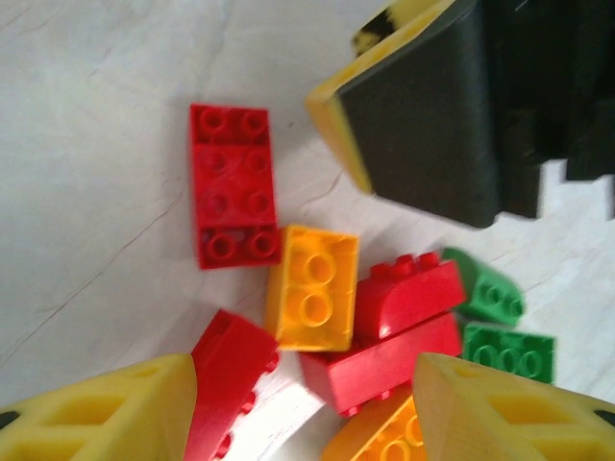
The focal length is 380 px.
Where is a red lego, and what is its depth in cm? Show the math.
Pixel: (402, 293)
Edge pixels: (391, 265), (415, 324)
Size in pixels = sqrt((415 - 391)^2 + (324 - 265)^2) = 64 px
Real size ≈ 2.7 cm
Distance from the camera = focal length * real size / size in pixels = 380 * 2.7 / 64 = 16.0 cm
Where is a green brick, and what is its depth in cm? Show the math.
Pixel: (496, 302)
Edge pixels: (464, 315), (491, 268)
Size in pixels = sqrt((491 - 464)^2 + (315 - 268)^2) = 54 px
Real size ≈ 2.8 cm
Distance from the camera = focal length * real size / size in pixels = 380 * 2.8 / 54 = 19.7 cm
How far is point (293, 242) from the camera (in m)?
0.153
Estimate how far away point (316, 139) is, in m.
0.183
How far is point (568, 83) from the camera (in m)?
0.079
